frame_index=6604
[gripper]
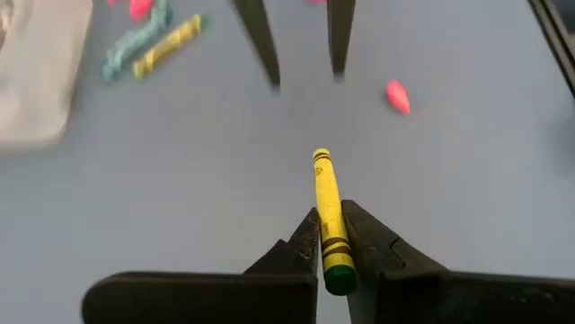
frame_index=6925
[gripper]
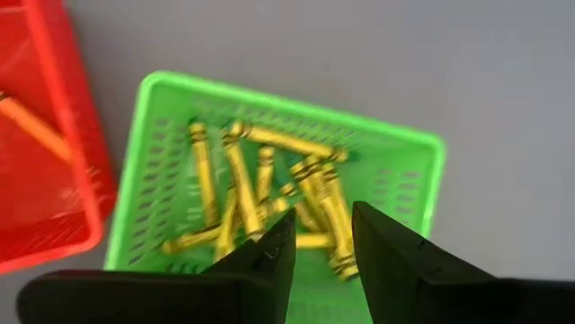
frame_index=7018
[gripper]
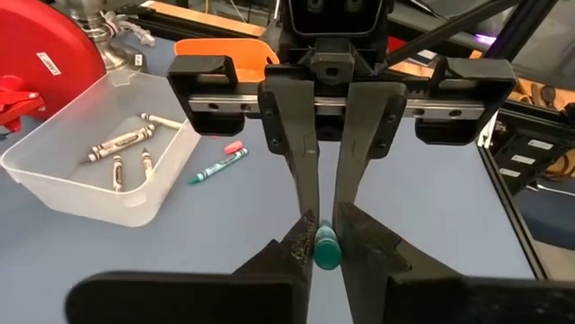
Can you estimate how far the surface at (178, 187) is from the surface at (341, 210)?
approximately 28.2 cm
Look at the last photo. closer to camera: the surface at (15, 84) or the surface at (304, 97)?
the surface at (304, 97)
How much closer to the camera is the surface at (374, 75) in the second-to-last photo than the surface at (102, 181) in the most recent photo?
11.8 cm
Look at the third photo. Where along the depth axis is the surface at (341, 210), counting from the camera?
approximately 9.6 cm
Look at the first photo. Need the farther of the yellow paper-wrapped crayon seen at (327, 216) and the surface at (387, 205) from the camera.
the surface at (387, 205)
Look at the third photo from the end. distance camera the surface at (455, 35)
approximately 27.6 cm
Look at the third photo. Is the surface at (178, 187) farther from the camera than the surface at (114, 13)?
no
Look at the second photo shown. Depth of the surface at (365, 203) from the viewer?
approximately 10.3 cm
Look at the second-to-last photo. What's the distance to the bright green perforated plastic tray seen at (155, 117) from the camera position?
approximately 13.7 cm
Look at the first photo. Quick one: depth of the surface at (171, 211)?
approximately 21.1 cm
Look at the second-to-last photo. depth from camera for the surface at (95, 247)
approximately 17.8 cm
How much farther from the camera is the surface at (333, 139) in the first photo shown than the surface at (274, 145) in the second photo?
5.2 cm
